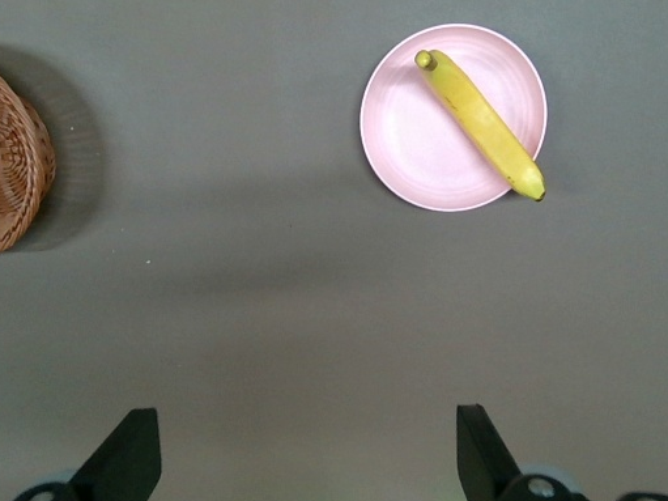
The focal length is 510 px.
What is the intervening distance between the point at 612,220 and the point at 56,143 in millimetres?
656

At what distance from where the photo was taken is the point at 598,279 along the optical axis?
1.896 feet

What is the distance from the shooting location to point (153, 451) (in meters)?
0.150

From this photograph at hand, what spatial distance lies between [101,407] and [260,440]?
0.734 feet

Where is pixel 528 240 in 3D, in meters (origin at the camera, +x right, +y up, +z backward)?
(0.223, 0.012, -0.576)

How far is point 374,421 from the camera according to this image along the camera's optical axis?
65.7 cm

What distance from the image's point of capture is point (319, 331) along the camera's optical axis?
634mm

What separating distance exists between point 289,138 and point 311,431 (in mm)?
377

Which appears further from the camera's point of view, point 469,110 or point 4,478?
point 4,478

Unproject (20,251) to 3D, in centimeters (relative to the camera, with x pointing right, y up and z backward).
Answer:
(-40.3, -0.1, -65.2)

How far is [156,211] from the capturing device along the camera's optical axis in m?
0.617

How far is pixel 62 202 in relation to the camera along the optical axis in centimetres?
62.7

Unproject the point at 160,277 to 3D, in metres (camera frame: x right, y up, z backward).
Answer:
(-0.218, -0.034, -0.639)

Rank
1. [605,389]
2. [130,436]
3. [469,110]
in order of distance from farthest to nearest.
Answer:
1. [605,389]
2. [469,110]
3. [130,436]

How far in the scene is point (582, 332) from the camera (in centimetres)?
59.7

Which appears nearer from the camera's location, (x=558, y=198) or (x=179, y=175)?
(x=558, y=198)

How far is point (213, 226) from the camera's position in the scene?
2.016 ft

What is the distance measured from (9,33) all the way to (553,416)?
0.796 meters

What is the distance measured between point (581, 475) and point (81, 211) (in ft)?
2.331

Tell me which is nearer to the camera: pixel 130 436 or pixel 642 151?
pixel 130 436

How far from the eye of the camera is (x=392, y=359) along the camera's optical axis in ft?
2.073

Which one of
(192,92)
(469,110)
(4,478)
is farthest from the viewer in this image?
(4,478)

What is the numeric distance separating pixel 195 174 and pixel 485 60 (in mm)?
351
